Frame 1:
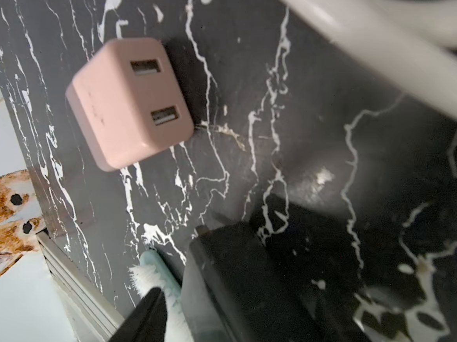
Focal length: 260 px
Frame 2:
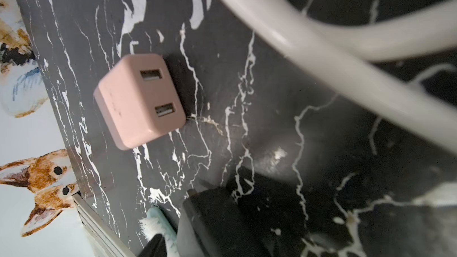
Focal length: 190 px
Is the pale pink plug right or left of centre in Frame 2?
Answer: left
